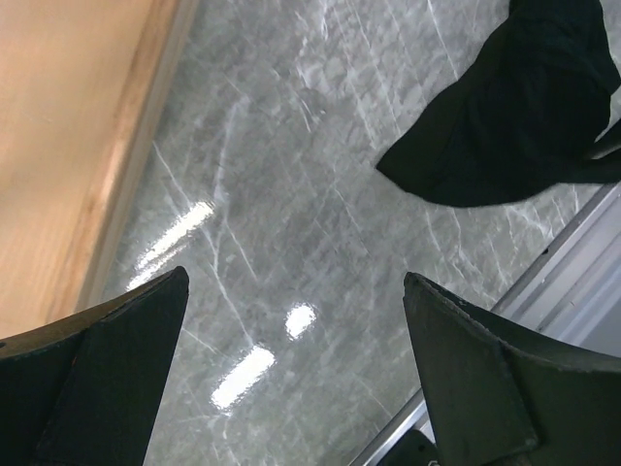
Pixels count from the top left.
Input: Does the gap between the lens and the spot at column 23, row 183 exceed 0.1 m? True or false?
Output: true
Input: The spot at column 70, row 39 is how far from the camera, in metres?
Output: around 0.310 m
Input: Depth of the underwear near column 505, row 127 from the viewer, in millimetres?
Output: around 365 mm
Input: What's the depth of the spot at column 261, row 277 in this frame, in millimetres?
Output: around 341 mm
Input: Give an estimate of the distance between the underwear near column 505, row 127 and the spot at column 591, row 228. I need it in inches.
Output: around 5.8 in
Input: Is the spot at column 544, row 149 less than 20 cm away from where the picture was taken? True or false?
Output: false
